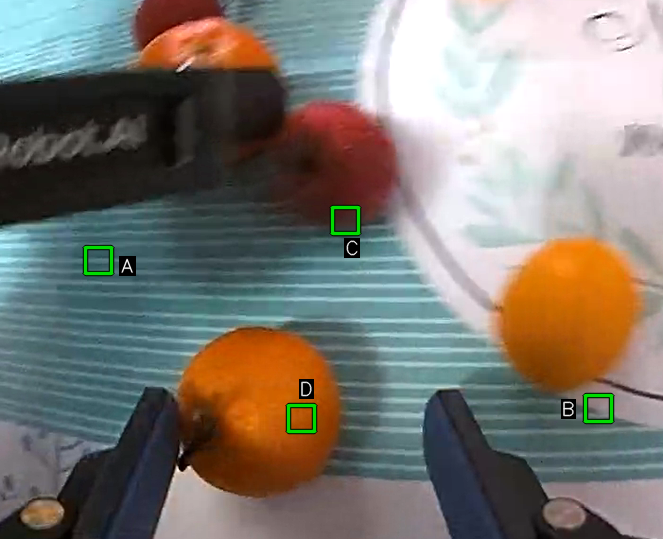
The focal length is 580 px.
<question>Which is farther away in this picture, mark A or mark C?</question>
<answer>I think mark A.</answer>
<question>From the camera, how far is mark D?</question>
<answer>Close to 118 mm.</answer>
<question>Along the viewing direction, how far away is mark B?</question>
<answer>That's 130 mm.</answer>
